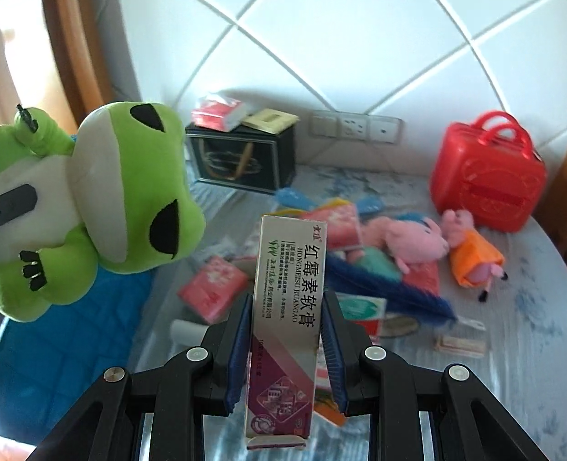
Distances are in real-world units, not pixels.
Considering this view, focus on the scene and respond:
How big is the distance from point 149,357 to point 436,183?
769 mm

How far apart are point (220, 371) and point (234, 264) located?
48.0cm

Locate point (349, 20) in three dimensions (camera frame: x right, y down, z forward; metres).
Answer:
(0.156, -0.502, 0.517)

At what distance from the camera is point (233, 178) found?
74.7 centimetres

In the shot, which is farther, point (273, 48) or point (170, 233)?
point (273, 48)

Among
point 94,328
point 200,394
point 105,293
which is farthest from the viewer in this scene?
point 105,293

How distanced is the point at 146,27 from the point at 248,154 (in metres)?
0.512

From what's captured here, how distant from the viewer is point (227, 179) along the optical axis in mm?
758

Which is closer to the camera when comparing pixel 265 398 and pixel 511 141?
pixel 265 398

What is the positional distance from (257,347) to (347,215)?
0.448 m

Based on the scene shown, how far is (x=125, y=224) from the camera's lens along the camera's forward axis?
0.156 meters

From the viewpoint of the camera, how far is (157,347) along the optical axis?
1.538 ft

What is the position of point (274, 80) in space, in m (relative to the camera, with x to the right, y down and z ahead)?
(-0.025, -0.401, 0.673)

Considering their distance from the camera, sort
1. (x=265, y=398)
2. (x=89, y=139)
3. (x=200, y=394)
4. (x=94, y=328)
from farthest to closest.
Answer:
(x=94, y=328) → (x=89, y=139) → (x=265, y=398) → (x=200, y=394)

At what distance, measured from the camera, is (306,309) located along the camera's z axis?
0.365ft

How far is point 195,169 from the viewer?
0.781 meters

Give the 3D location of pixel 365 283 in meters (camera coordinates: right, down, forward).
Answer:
(0.137, 0.089, 0.449)

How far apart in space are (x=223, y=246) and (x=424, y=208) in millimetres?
529

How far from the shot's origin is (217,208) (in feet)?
2.377

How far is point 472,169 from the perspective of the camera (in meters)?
0.518

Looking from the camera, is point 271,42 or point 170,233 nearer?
point 170,233

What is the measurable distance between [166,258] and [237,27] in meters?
0.664

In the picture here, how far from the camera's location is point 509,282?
50.4 centimetres
